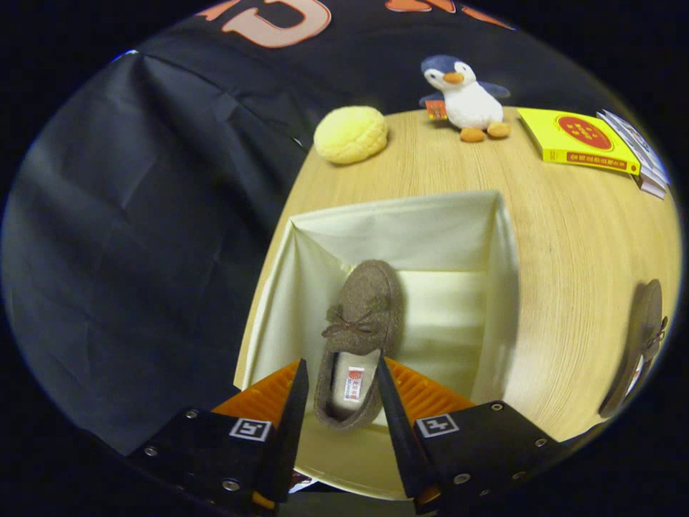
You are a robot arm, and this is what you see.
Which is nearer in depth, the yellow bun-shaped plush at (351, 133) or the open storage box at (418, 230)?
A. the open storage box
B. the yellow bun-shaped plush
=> A
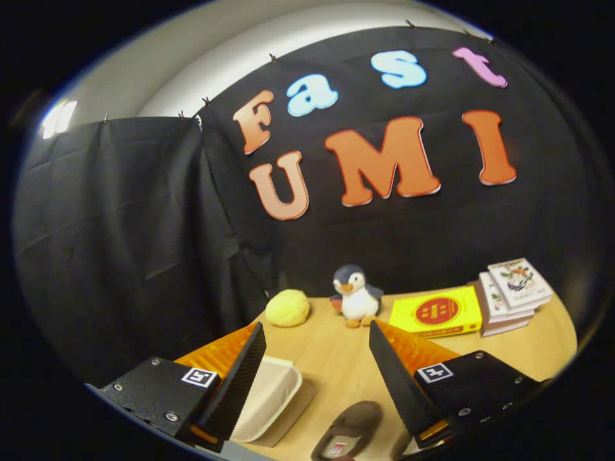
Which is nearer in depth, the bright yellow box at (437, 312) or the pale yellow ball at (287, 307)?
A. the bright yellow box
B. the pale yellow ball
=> A
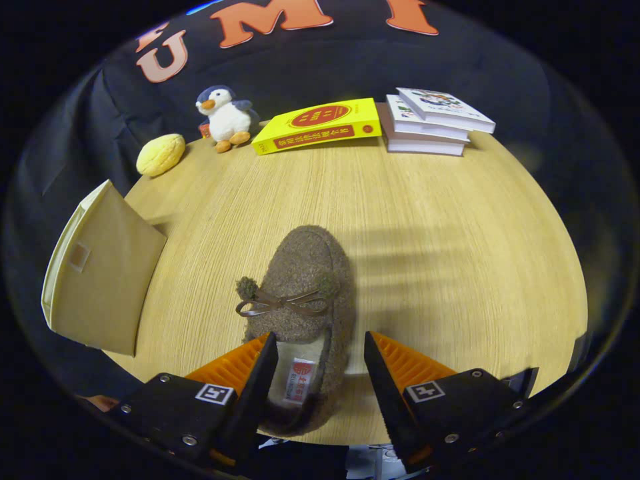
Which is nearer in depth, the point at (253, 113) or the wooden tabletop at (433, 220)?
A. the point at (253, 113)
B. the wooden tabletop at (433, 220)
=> B
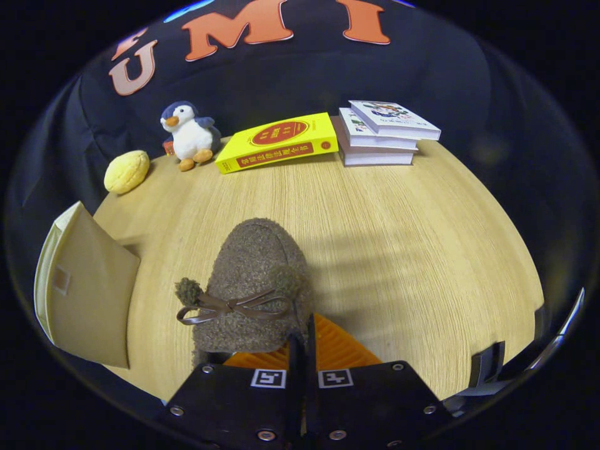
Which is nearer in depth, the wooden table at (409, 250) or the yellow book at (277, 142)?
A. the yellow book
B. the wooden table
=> B
